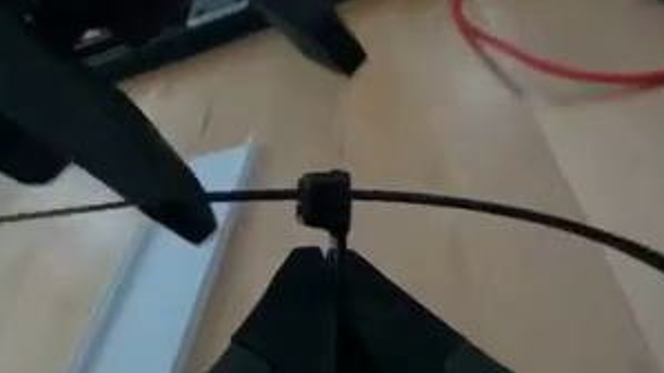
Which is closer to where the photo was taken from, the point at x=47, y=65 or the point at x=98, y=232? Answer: the point at x=47, y=65
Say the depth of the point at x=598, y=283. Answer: 23.9 centimeters
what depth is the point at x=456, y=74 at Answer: 37.4 centimeters
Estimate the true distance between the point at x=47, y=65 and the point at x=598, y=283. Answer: 19.0 centimeters
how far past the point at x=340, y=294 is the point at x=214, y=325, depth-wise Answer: 19.4 centimeters
